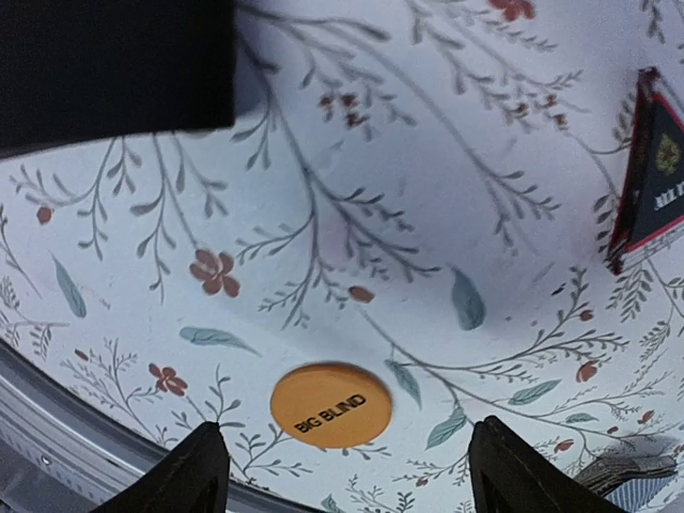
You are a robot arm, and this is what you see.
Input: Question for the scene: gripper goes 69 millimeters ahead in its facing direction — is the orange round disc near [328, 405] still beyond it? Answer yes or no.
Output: No
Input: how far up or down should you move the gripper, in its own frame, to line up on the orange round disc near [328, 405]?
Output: 24 millimeters down
